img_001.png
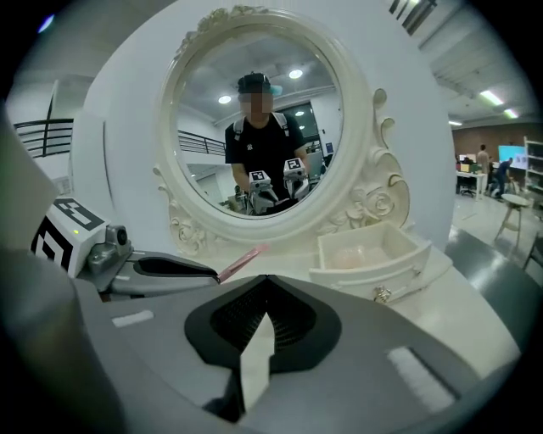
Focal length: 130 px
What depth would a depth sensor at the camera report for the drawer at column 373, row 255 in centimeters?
19.7 cm
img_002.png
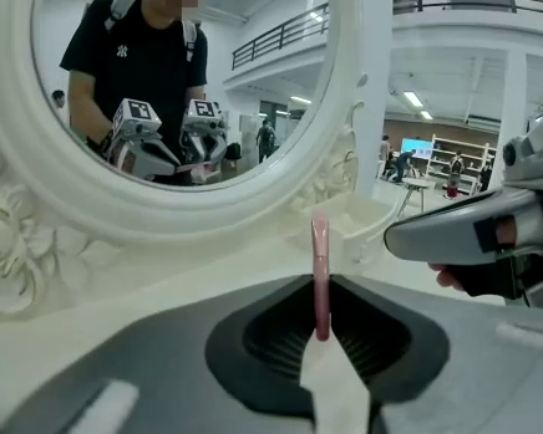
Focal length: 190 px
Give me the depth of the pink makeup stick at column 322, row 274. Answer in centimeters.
10.7 cm
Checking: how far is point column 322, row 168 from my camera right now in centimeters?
33.1 cm
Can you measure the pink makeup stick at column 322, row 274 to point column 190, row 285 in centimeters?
18.5 cm
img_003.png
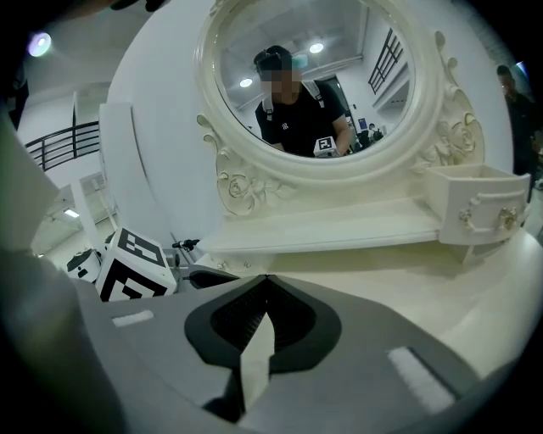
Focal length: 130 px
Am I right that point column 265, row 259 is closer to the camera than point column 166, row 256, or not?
No
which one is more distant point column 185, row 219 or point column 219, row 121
Point column 185, row 219
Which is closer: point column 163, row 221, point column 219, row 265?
Point column 219, row 265
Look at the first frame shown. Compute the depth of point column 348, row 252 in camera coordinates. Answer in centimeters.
21.7 cm
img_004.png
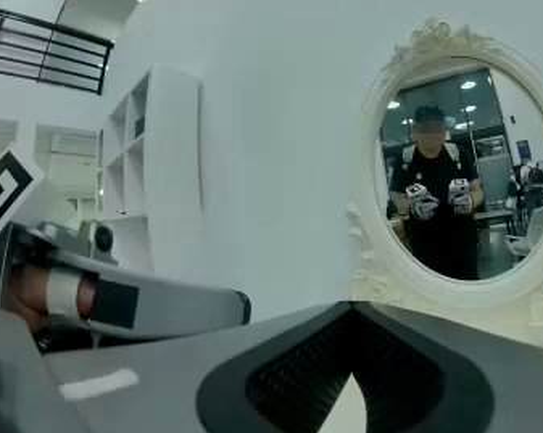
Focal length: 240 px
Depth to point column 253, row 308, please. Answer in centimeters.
98.4 cm
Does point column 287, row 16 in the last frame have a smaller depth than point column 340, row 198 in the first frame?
No
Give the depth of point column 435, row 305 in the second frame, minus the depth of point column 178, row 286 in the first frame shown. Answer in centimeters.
-3.3 cm
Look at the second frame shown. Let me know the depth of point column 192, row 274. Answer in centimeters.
24.7 cm
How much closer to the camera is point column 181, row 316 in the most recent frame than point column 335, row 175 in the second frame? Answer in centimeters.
21.7 cm
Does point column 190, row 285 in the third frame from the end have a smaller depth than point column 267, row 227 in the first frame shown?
Yes
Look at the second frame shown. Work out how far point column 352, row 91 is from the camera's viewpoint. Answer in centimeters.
28.5 cm
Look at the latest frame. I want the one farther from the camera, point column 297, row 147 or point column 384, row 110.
Point column 297, row 147
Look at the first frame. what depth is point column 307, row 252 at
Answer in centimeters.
28.7 cm
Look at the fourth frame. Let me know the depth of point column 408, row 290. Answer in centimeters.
53.1 cm
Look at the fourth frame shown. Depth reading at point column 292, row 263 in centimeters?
81.2 cm
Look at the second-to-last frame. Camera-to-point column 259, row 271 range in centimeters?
25.2 cm
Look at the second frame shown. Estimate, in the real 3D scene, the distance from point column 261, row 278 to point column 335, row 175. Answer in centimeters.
22.9 cm
